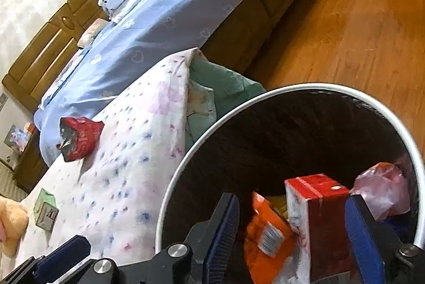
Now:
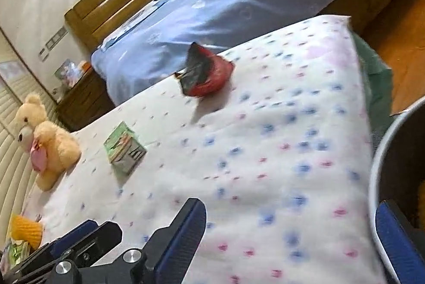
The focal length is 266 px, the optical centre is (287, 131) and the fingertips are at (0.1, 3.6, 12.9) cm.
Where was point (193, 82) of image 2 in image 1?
[70, 150]
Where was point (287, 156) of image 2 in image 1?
[111, 205]
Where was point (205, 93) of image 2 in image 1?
[82, 156]
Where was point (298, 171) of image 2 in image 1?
[111, 217]
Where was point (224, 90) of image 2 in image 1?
[95, 149]
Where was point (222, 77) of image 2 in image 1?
[90, 140]
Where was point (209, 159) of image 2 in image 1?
[81, 212]
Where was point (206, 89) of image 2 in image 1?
[79, 153]
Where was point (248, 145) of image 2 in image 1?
[97, 198]
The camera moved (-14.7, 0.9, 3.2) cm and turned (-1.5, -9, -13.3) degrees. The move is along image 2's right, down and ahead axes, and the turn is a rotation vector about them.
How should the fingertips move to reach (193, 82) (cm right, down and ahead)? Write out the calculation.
Match in image 1: (70, 150)
Lens distortion: too large to triangulate
Depth by eye ~ 28.3 cm
Right of the camera ~ -10.6 cm
Down from the camera ~ -5.5 cm
Offset = (right, down, depth) - fingertips = (-10.6, -5.5, 28.3) - (0.1, 3.6, 12.9) = (-10.7, -9.1, 15.4) cm
Between the fingers? no
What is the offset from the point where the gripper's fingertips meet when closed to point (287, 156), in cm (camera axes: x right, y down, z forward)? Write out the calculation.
Match in image 1: (111, 205)
Lens distortion: too large to triangulate
Depth by eye ~ 20.3 cm
Right of the camera = (x - centre x) * depth / focal length = (287 - 287) * 20.3 / 266 = 0.0 cm
Down from the camera = (y - centre y) * depth / focal length = (156 - 131) * 20.3 / 266 = 1.9 cm
Offset = (right, down, depth) - fingertips = (0.0, 1.9, 20.3) - (0.1, 3.6, 12.9) = (-0.1, -1.7, 7.4) cm
Between the fingers? no
